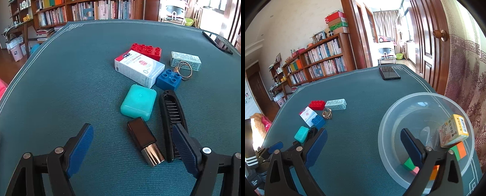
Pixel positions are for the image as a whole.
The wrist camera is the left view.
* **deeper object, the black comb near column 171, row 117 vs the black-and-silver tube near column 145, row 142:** the black comb
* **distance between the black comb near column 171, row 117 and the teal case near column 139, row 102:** 4.6 centimeters
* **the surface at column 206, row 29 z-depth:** 249.9 centimeters
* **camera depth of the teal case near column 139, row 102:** 15.8 centimeters
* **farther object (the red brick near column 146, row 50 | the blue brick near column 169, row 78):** the red brick
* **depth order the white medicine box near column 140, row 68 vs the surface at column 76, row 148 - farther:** the white medicine box near column 140, row 68
